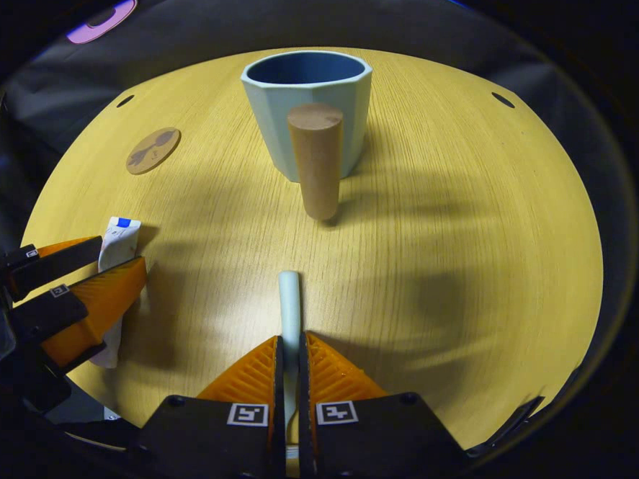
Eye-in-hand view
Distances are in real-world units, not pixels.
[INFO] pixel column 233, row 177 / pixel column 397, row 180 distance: 0.147 m
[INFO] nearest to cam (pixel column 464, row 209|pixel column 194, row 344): pixel column 194, row 344
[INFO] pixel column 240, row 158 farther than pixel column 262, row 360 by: 0.096 m
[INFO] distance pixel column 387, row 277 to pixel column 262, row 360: 0.104 m
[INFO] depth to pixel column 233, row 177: 0.195 m
